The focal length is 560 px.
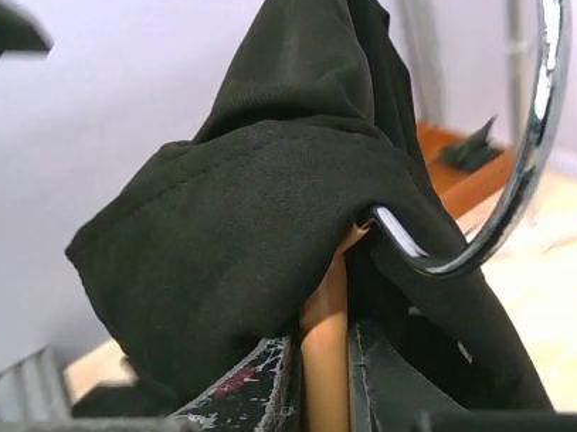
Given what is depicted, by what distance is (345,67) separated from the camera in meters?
0.144

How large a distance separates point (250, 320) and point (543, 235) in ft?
2.000

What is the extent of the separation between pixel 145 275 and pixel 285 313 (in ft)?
0.149

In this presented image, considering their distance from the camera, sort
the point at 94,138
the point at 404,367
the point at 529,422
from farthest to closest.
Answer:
the point at 94,138 > the point at 404,367 > the point at 529,422

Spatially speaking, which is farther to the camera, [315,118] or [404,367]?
[315,118]

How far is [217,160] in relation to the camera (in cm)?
13.5

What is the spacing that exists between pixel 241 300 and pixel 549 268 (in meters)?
0.605

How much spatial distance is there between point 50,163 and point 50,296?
188mm

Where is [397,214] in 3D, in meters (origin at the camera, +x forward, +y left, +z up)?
(0.115, -0.023, 0.000)

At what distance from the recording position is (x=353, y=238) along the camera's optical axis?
11.6 centimetres

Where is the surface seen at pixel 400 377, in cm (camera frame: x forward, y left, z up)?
(9.4, -2.0, -2.8)

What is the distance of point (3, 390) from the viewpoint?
753 millimetres

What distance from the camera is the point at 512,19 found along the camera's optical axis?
508mm

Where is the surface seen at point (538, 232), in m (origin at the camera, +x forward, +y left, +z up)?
(0.639, -0.299, -0.020)

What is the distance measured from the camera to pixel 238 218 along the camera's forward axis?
12.3 cm

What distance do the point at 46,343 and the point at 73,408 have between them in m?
0.157

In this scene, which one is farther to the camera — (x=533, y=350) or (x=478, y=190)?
(x=478, y=190)

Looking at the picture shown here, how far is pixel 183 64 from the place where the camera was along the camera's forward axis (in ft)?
2.522

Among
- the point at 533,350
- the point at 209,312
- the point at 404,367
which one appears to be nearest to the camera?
the point at 404,367

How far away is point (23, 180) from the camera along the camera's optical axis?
722 mm

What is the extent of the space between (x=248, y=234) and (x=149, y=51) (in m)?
0.679

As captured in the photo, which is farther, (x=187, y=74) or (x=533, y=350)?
(x=187, y=74)

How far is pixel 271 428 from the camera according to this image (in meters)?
0.072
